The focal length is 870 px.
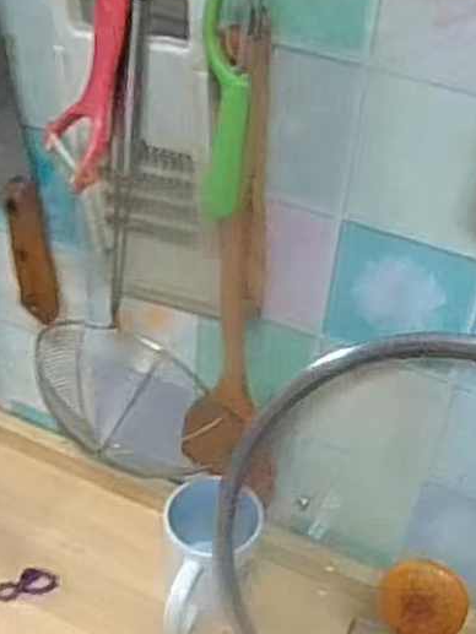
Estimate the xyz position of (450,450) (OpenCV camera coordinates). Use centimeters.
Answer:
(15.5, 9.8, 62.6)

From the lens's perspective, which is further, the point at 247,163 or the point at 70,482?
the point at 70,482

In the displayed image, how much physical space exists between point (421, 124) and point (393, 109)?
0.018 m

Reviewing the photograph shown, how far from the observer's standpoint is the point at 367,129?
52.5 cm

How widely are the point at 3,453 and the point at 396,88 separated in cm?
52.4

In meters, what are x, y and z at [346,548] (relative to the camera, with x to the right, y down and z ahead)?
(0.093, 0.199, 0.730)

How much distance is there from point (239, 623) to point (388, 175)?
13.68 inches

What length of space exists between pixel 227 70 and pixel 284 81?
0.047 meters

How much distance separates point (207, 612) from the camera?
69.8 centimetres

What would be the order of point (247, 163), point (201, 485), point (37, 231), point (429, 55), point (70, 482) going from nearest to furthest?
point (429, 55) < point (247, 163) < point (37, 231) < point (201, 485) < point (70, 482)

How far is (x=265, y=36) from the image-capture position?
50.2 centimetres

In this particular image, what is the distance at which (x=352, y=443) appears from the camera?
696 millimetres

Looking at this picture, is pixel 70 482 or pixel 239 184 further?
pixel 70 482

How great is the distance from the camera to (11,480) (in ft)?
2.650

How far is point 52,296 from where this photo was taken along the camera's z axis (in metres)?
0.684

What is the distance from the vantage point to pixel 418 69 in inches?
19.46

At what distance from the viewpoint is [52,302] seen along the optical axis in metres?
0.686

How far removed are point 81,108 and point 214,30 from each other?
0.094m

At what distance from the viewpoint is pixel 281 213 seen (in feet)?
1.885

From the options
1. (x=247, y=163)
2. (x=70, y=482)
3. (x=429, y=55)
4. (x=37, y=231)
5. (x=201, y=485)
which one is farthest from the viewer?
(x=70, y=482)

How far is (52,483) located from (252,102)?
447 millimetres

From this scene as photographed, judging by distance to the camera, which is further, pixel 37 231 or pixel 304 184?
pixel 37 231

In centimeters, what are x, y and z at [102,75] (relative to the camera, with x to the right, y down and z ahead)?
(-7.7, -13.6, 51.0)
